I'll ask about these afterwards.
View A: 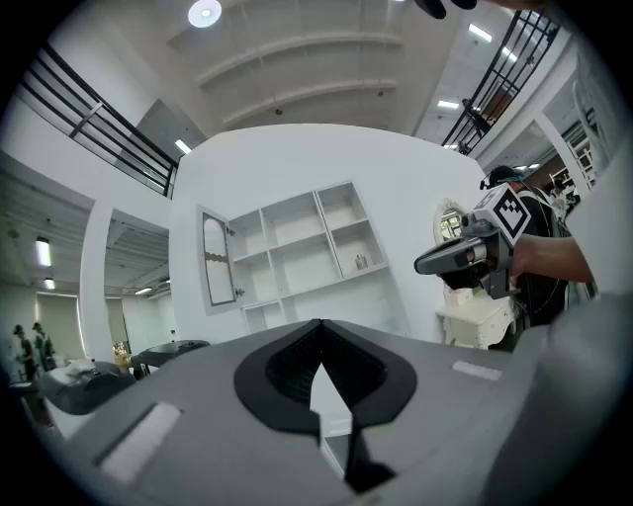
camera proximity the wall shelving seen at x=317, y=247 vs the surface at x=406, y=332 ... the surface at x=406, y=332
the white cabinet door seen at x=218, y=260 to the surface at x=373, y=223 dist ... 98.3 cm
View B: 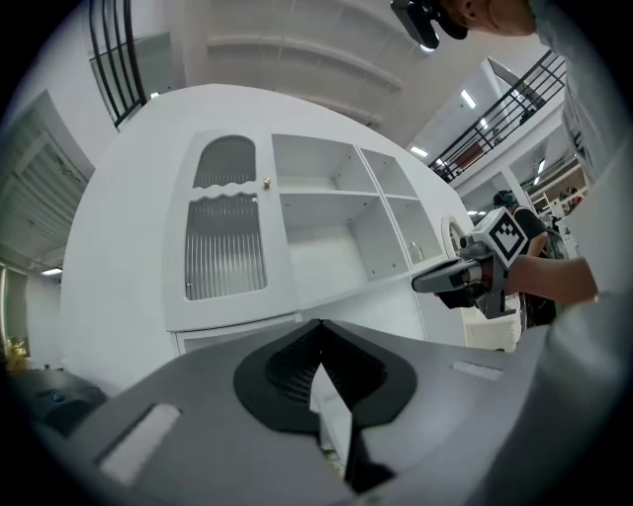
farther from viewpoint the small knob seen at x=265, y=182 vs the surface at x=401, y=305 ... the surface at x=401, y=305
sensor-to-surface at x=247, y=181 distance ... 36.8 cm
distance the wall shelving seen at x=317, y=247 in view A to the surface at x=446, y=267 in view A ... 98.4 cm
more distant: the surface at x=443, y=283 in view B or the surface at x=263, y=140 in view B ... the surface at x=263, y=140 in view B
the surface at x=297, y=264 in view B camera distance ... 59.5 cm
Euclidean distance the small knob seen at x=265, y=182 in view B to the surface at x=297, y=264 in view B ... 33.7 cm
